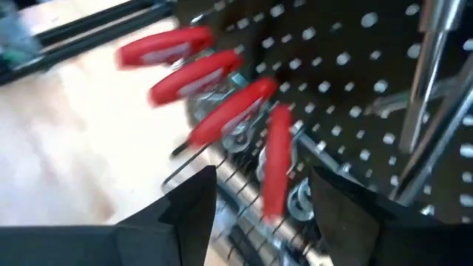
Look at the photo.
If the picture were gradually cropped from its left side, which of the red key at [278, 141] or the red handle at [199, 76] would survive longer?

the red key

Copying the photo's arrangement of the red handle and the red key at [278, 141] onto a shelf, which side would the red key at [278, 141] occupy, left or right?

right

